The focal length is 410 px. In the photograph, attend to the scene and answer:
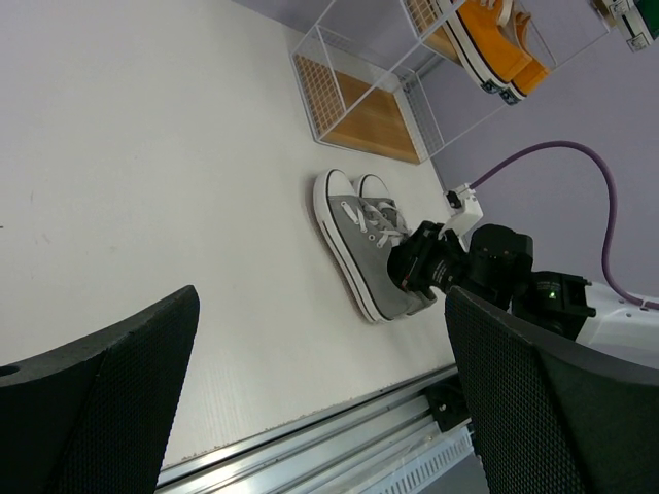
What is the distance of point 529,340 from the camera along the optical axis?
9.4 cm

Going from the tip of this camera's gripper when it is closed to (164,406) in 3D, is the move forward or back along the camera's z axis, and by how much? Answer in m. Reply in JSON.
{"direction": "back", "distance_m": 0.033}

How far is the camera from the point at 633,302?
0.455 metres

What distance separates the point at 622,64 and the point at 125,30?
2.828 feet

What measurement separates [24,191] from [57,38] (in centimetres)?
20.7

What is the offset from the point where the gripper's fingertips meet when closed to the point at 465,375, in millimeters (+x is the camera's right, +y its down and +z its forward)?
(47, 22, -21)

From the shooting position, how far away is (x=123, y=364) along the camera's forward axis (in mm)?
93

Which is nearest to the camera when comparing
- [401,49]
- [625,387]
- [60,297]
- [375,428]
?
[625,387]

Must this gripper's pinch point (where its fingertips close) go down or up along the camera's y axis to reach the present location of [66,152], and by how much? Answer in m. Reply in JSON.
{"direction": "up", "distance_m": 0.118}

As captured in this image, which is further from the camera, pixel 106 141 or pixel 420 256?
pixel 420 256

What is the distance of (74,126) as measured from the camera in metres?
0.431

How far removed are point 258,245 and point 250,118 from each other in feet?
0.699

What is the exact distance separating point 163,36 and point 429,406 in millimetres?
667

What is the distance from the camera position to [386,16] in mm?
869

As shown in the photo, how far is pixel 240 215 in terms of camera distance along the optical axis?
20.76 inches

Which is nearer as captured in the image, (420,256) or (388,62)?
(420,256)

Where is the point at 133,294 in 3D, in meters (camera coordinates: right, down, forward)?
(-0.197, 0.045, 0.402)

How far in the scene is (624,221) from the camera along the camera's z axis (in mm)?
762

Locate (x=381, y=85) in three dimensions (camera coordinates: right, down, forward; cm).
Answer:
(11.8, -37.9, 93.5)

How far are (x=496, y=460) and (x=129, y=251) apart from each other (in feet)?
1.322

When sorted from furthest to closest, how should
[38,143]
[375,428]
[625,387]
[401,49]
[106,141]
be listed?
[401,49] → [375,428] → [106,141] → [38,143] → [625,387]

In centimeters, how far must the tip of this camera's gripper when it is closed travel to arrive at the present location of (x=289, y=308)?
37.9

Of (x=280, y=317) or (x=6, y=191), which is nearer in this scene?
(x=6, y=191)

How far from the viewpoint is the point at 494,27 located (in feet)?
1.762

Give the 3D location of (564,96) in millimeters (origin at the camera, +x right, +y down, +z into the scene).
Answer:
(489, -320, 835)

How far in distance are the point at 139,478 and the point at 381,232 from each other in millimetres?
538

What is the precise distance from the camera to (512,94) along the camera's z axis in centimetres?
60.1
